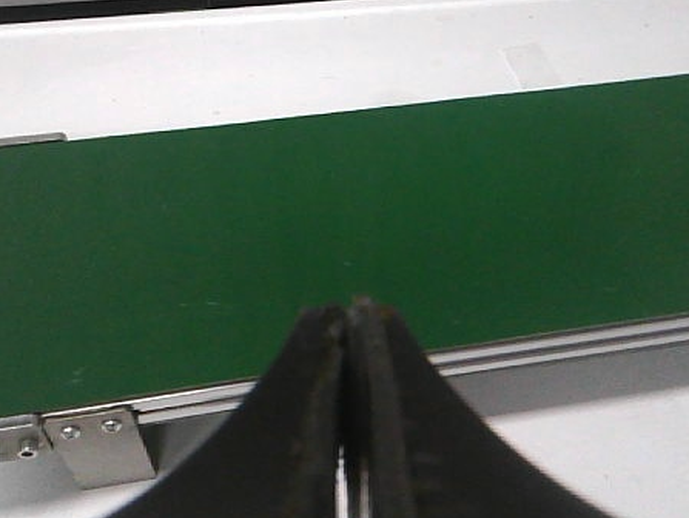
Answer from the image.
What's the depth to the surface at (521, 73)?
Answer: 53.1 cm
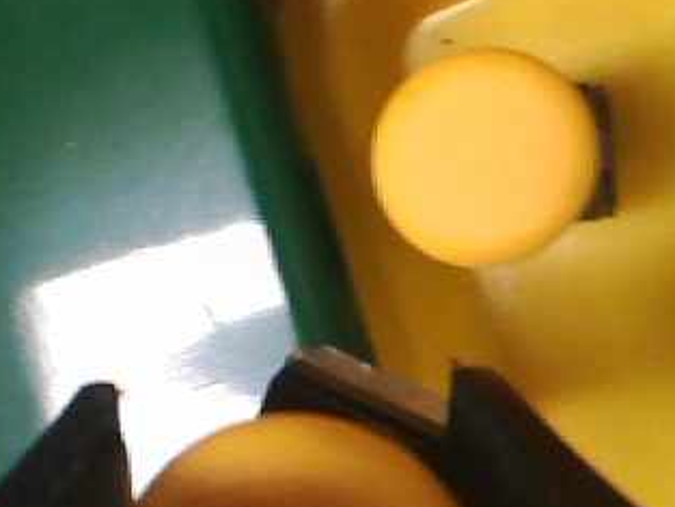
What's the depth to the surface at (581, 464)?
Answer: 9.4 cm
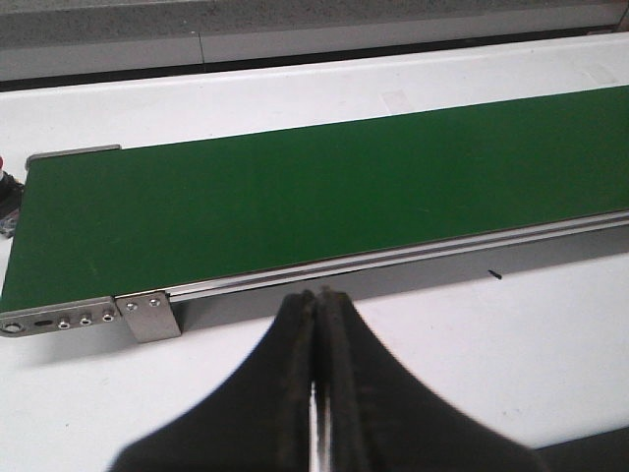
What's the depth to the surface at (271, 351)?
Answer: 8.9 cm
